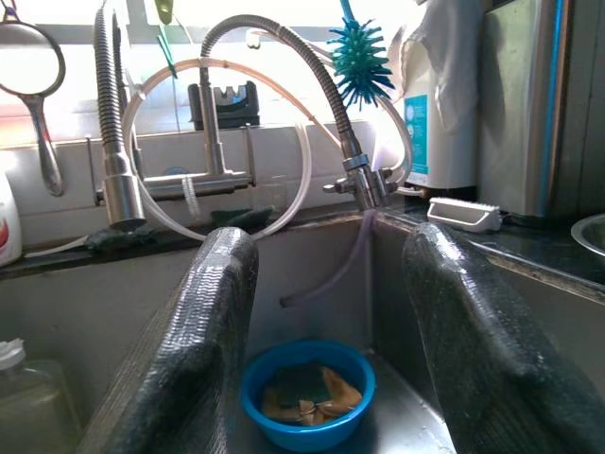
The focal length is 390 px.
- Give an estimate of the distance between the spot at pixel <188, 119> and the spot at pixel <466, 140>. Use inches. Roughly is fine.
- about 14 in
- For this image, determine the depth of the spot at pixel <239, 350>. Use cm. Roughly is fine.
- about 8 cm
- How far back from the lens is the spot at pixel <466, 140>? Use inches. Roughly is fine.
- about 18 in
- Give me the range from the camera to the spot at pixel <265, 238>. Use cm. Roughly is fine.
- about 49 cm
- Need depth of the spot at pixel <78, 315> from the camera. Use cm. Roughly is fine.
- about 43 cm
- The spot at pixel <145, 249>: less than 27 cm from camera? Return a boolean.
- false
